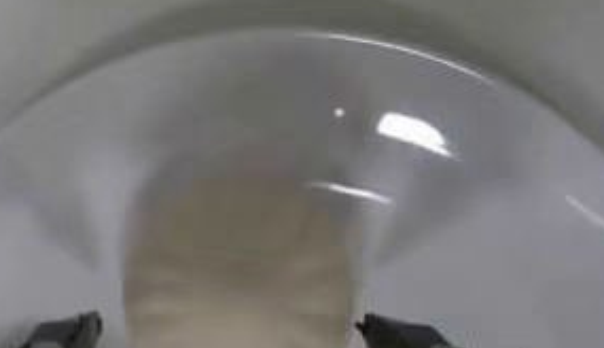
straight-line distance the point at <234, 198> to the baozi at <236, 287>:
31 mm
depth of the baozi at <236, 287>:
243 mm
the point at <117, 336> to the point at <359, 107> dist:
119 mm
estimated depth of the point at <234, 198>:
247 mm
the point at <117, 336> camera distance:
244 mm
